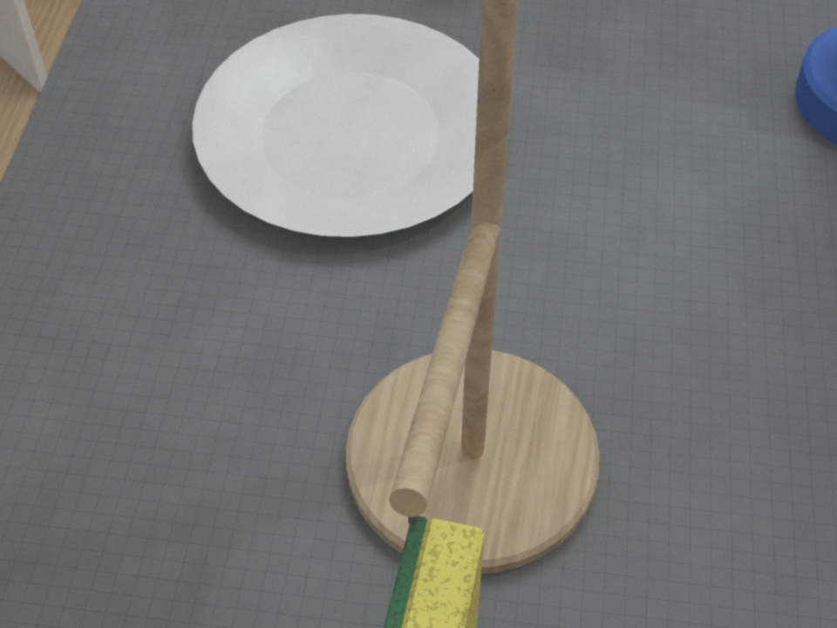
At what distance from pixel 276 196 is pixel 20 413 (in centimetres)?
22.6

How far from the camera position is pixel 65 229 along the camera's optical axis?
2.904 feet

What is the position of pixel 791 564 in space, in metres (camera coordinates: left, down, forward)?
(-0.213, 0.143, 0.732)

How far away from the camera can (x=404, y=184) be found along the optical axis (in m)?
0.905

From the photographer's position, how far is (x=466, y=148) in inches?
36.01

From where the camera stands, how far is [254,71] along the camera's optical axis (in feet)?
3.152

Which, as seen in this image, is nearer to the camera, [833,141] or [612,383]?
[612,383]

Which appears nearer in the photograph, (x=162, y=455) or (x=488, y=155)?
(x=488, y=155)

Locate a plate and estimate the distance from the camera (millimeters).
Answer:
[342,125], 940 millimeters

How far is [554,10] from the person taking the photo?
1.023 meters

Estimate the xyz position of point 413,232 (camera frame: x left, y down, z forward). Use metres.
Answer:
(0.003, -0.056, 0.883)

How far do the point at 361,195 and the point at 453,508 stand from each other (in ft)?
0.848

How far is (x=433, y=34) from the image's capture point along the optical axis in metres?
0.977

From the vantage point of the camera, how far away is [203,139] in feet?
2.990

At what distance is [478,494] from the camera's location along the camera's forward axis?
2.441 ft

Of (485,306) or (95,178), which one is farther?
(95,178)

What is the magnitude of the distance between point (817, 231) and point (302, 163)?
0.362m

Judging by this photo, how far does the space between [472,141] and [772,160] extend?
21.6 cm
